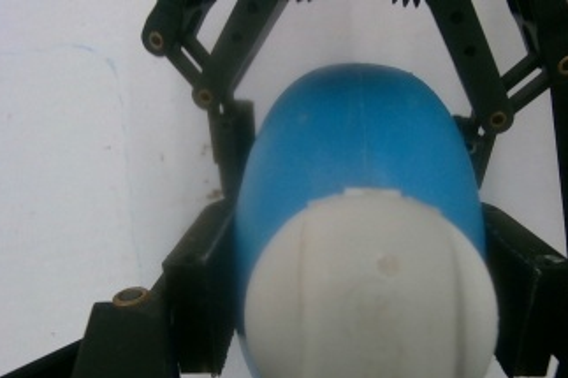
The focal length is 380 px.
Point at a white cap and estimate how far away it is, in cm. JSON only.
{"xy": [371, 308], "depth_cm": 5.6}
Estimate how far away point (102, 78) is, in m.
0.270
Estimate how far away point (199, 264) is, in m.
0.071
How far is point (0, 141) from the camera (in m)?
0.270
